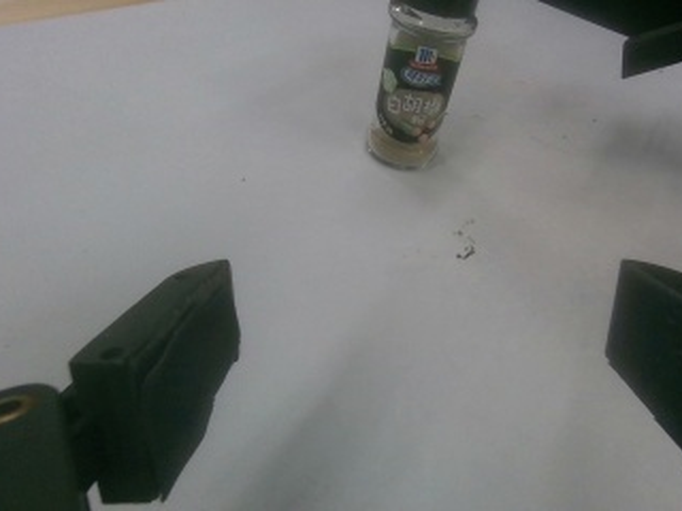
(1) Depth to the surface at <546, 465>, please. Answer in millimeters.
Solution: about 154 mm
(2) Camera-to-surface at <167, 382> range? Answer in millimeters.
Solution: about 70 mm
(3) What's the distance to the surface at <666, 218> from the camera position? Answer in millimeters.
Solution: about 261 mm
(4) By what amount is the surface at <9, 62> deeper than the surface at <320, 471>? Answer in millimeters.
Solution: about 129 mm
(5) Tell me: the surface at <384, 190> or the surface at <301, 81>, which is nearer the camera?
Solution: the surface at <384, 190>
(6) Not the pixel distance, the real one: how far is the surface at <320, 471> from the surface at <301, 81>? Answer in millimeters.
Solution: about 244 mm
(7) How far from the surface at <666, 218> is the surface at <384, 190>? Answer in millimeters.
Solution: about 173 mm
